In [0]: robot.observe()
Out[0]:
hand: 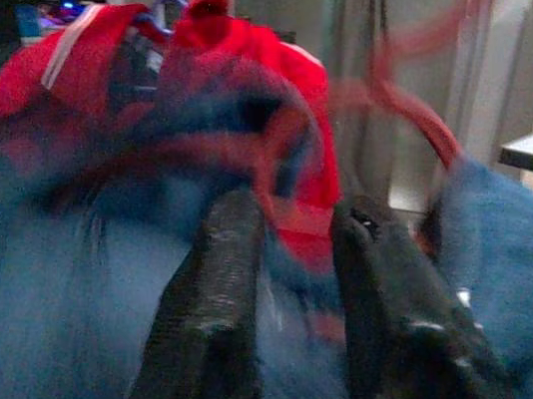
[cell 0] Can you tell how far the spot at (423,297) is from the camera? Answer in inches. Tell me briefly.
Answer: 2.5 inches, roughly.
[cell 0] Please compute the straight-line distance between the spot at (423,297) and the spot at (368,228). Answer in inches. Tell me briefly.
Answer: Close to 0.7 inches.
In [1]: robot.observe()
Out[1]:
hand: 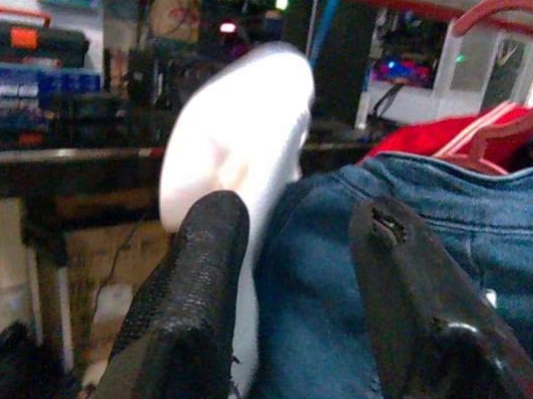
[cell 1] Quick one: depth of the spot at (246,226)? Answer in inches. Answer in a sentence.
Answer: The spot at (246,226) sits about 3.6 inches away.
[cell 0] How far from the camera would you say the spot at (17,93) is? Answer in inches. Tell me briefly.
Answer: 16.9 inches.
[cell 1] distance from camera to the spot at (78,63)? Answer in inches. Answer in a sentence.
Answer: The camera is 38.8 inches from the spot at (78,63).
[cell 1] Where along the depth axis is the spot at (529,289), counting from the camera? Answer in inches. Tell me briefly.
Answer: Somewhere near 7.1 inches.
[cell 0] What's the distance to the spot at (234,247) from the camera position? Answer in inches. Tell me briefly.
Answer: About 2.8 inches from the camera.
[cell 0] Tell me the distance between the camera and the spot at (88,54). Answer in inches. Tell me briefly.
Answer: Roughly 16.5 inches.
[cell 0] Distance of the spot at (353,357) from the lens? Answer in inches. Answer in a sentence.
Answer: It's 2.8 inches away.
